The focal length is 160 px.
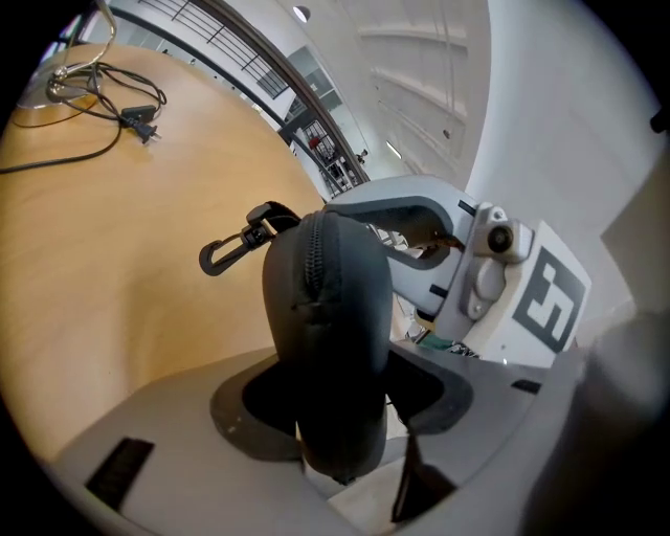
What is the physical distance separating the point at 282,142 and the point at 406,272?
74.4 cm

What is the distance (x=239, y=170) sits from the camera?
259 mm

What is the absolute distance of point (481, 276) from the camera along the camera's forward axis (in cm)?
8.0

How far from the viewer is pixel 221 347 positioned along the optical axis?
0.13m

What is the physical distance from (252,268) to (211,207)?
107mm

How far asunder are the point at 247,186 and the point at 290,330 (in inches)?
12.35

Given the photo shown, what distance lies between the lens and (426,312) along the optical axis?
10.0cm

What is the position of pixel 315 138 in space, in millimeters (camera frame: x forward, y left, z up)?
(4113, 649, 4051)

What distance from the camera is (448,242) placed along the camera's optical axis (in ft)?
0.32

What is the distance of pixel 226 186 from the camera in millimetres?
219

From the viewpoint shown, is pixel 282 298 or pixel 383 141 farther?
pixel 383 141

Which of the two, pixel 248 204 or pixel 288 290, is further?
pixel 248 204

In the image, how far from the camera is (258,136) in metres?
0.38

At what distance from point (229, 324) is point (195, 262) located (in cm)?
8.0

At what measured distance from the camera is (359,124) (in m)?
3.96

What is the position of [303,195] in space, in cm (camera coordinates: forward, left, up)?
(50.1, 11.3, 24.7)

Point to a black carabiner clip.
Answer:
[236,246]
